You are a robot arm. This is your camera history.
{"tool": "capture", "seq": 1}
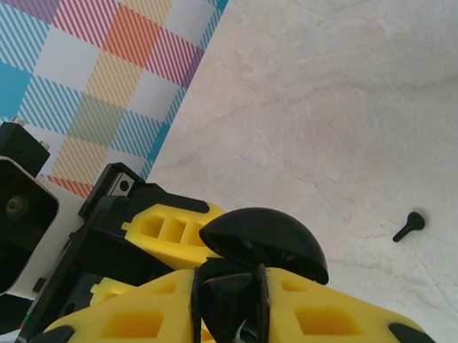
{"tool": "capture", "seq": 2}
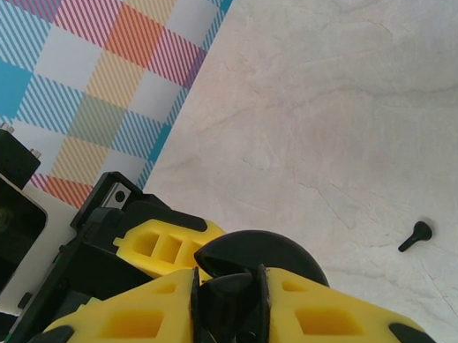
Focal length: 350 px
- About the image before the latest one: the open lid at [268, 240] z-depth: 4.5 in
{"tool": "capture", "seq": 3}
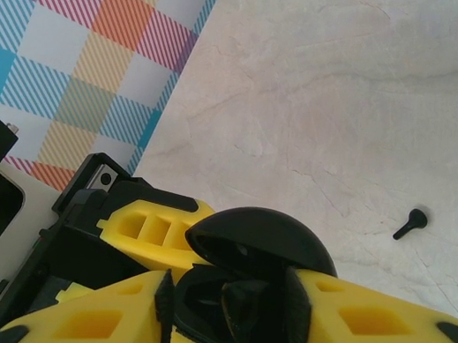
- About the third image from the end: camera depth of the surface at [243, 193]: 18.9 in
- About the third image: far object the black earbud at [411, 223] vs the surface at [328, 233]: the surface at [328, 233]
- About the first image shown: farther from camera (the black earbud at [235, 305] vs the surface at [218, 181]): the surface at [218, 181]
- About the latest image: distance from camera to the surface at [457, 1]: 12.2 in
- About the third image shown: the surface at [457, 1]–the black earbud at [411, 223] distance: 8.2 in
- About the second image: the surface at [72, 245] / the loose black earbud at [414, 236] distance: 10.5 in
